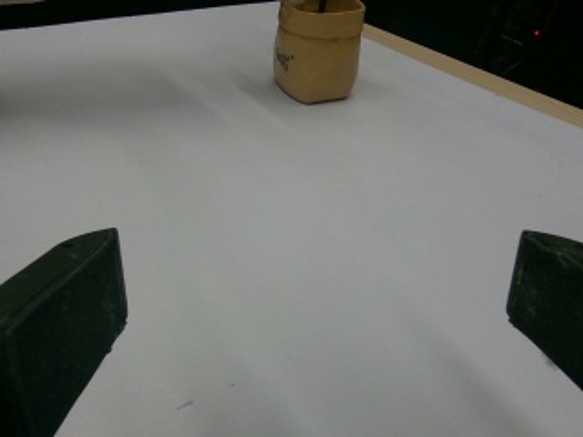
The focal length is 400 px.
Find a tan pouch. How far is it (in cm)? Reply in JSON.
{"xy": [317, 48], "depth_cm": 32.2}
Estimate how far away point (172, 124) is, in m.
0.320
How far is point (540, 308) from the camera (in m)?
0.084
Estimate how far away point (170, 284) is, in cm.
19.6
